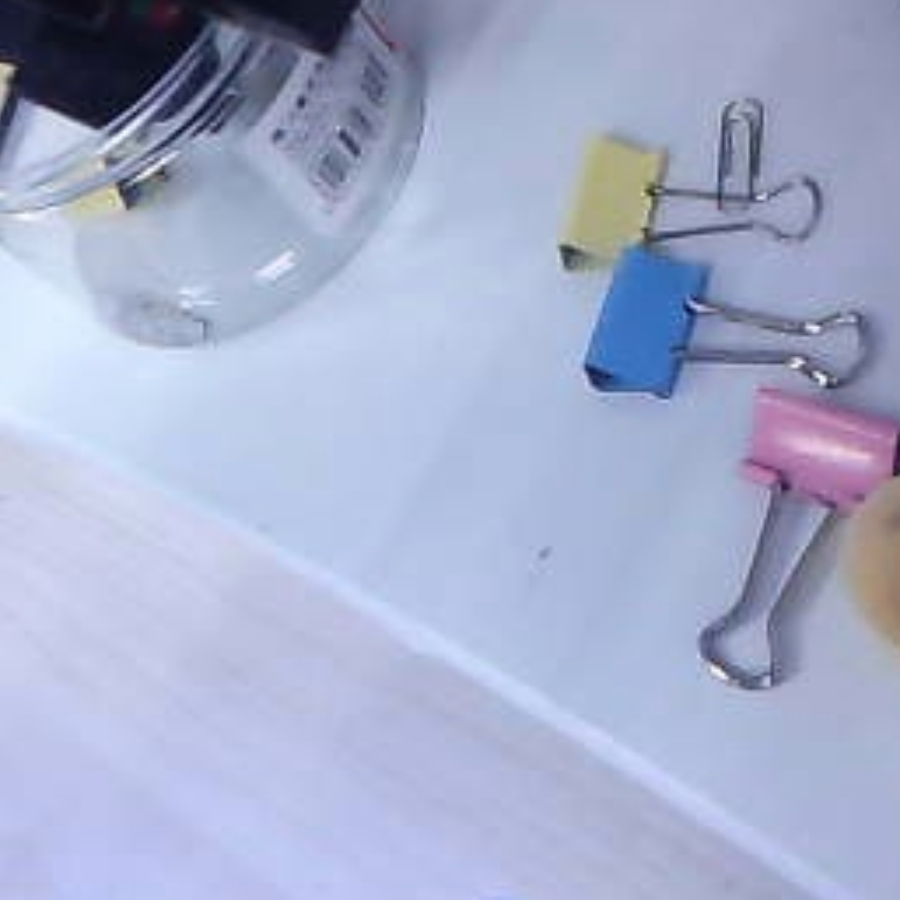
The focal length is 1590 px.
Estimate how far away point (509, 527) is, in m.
0.296
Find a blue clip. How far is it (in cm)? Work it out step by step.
Pixel: (656, 302)
Endpoints: (599, 311), (836, 385)
Size in the image = sqrt((836 - 599)**2 + (385 - 311)**2) = 248 px
True size ~ 4.4 cm
Depth = focal length * true size / size in the image = 1590 * 4.4 / 248 = 28.2 cm
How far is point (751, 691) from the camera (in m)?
0.257
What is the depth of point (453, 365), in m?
0.321
